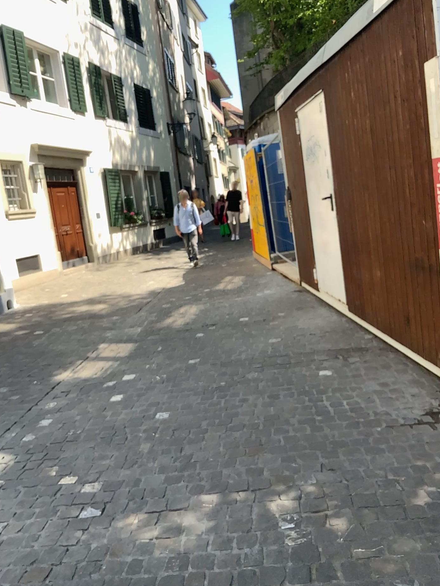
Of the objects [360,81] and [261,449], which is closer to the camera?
[261,449]

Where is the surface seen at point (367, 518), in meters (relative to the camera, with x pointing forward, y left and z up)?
(2.08, -0.60, -0.92)

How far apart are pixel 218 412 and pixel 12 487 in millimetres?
1284

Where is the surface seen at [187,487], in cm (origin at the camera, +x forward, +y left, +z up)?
(252, 16, -96)

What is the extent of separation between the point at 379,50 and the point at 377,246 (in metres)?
1.34

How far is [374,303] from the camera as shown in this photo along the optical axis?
411 centimetres

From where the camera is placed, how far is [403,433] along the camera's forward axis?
8.88ft

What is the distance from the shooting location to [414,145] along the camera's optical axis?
9.82ft

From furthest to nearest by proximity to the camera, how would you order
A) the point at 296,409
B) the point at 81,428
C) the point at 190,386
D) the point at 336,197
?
the point at 336,197 > the point at 190,386 > the point at 81,428 > the point at 296,409

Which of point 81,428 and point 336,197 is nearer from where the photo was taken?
point 81,428

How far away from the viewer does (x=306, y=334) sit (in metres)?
4.76

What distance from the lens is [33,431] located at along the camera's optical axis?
350 centimetres

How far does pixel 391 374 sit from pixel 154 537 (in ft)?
6.68

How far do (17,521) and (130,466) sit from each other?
24.0 inches

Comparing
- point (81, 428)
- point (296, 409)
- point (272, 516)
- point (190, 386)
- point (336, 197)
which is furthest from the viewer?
point (336, 197)

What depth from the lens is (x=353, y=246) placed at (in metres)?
4.35

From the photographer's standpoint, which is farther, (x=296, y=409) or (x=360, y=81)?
(x=360, y=81)

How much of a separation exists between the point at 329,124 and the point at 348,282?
143 centimetres

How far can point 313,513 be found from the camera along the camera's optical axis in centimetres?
216

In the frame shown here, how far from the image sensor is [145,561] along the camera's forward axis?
2047 mm

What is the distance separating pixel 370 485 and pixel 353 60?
9.67 ft

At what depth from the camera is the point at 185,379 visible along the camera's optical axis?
408cm

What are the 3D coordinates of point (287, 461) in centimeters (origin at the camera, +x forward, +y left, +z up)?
(261, -34, -86)
